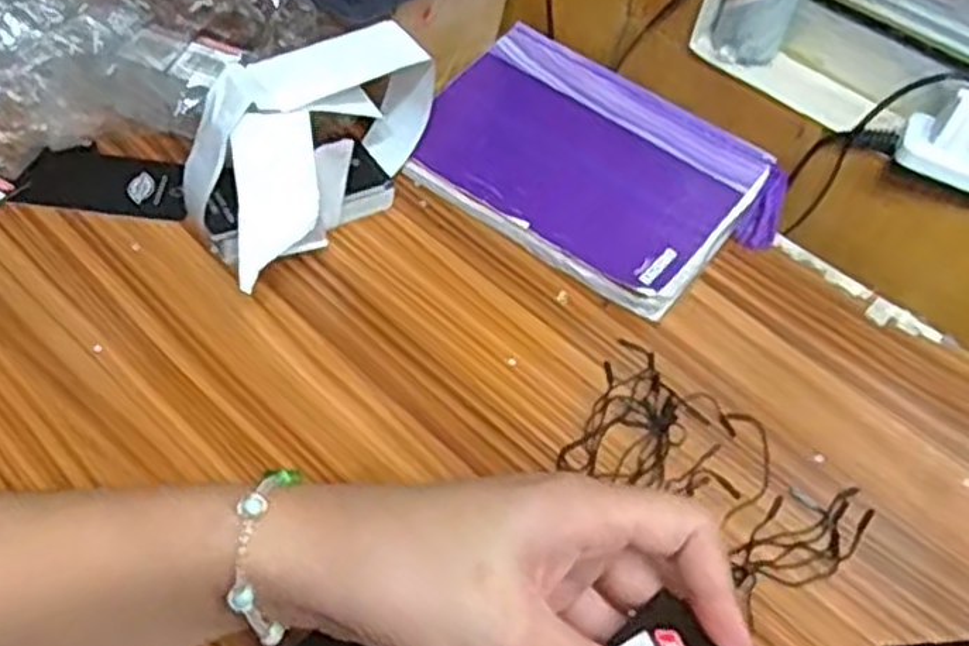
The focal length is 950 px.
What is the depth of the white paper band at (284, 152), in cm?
54.2
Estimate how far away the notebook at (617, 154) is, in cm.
60.1
